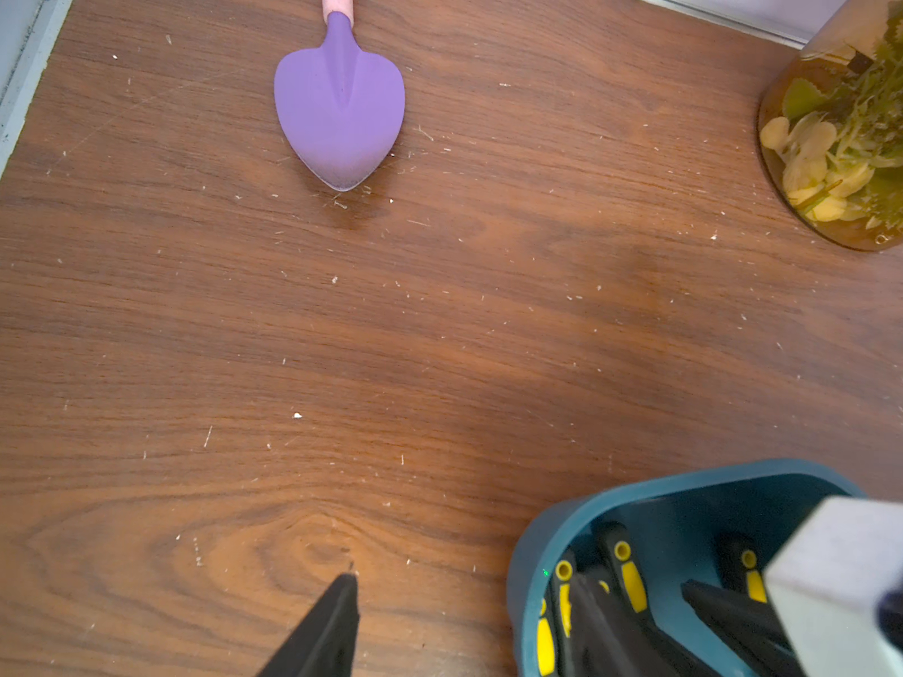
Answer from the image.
The gap from the gripper tips to the amber jar at pixel (x=877, y=125) is around 32.2 centimetres.
To touch the purple trowel, the robot must shift its gripper 7.0 centimetres left, 12.4 centimetres up and 20.6 centimetres forward.
